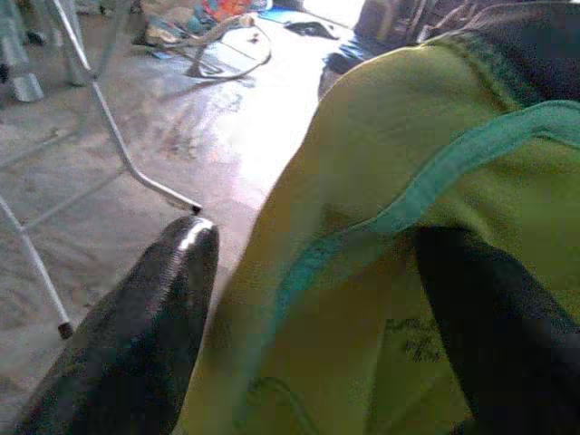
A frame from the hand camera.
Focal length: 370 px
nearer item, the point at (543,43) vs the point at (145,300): point at (145,300)
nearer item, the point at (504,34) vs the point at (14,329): point at (504,34)
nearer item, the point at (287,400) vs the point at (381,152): point at (381,152)
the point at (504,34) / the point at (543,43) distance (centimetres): 0.9
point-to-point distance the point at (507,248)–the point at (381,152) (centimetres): 4.0
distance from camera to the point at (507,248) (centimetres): 9.0
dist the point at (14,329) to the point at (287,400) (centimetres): 93.4
